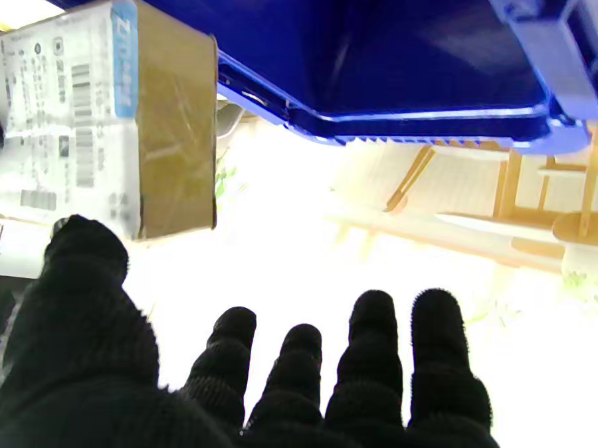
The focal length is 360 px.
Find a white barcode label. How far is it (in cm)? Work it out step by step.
Location: (81, 70)
Opposite edges: (80, 64), (85, 187)
Size in the image = sqrt((85 - 80)^2 + (187 - 64)^2) = 123 px
Actual size: about 4.3 cm
Depth = focal length * actual size / size in the image = 360 * 4.3 / 123 = 12.6 cm
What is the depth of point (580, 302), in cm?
45.9
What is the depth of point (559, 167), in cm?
53.0
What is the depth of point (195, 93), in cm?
14.3
